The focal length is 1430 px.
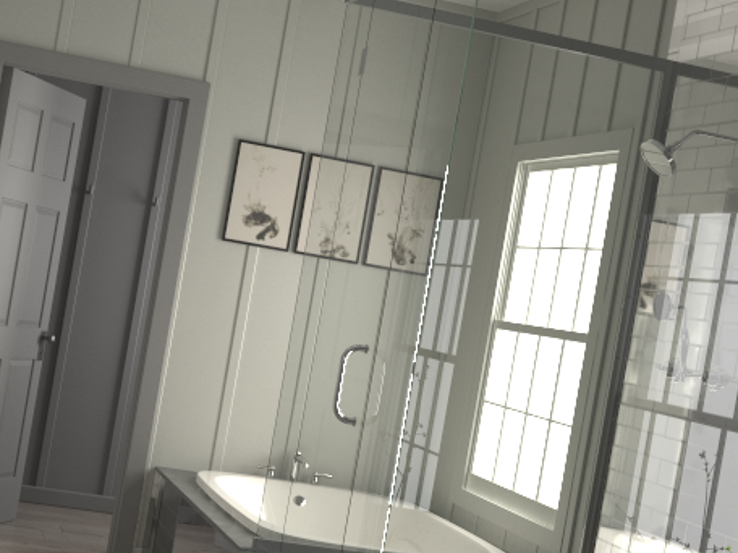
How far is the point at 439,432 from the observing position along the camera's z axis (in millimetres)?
3667

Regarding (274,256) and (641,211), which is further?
(274,256)

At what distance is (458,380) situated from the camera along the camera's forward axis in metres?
3.68

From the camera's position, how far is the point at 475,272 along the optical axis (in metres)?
3.69

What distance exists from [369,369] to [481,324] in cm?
41

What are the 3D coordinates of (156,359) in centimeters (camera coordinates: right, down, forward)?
(-95, 37, 631)

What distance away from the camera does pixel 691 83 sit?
386 centimetres

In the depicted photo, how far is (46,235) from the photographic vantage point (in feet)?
22.1

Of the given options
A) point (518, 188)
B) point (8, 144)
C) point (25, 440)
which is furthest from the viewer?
point (25, 440)

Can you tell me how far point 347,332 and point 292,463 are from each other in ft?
1.82

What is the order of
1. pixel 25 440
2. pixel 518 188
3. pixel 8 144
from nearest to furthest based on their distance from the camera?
pixel 518 188, pixel 8 144, pixel 25 440

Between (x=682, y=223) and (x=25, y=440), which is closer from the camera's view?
(x=682, y=223)

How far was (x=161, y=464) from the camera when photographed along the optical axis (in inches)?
250

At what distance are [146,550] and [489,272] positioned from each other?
3.10m

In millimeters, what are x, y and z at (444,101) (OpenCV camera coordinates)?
(192, -455, 3763)

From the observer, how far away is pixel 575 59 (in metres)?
3.75

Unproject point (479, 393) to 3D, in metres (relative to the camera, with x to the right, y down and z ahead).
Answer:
(0.28, 0.30, 3.70)

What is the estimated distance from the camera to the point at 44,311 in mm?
6831

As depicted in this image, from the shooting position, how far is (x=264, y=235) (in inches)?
254

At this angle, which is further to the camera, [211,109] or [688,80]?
[211,109]

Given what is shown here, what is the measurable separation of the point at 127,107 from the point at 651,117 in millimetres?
4271

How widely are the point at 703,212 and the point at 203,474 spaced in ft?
9.55

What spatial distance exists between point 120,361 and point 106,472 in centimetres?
61
